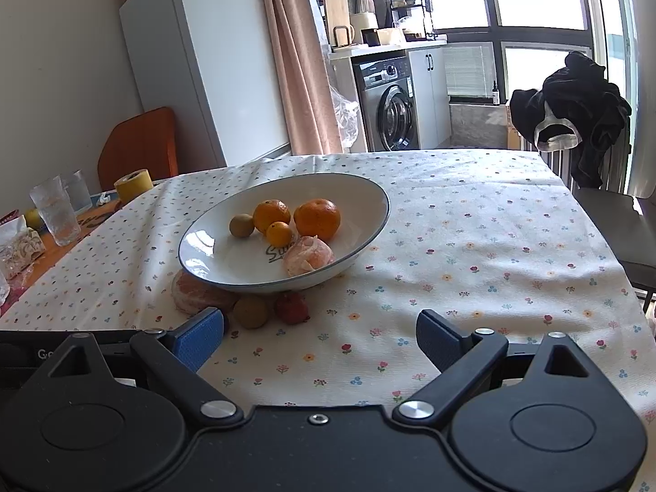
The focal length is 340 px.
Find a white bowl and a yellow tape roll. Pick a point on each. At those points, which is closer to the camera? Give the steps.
White bowl: pixel (229, 262), depth ≈ 33.1 cm
Yellow tape roll: pixel (133, 184), depth ≈ 60.7 cm
Comparison: 33.1 < 60.7
Closer to the camera: white bowl
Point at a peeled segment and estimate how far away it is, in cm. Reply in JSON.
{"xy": [309, 253], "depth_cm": 25.3}
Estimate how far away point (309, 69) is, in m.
1.28
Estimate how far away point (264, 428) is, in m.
0.05
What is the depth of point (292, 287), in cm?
24.6
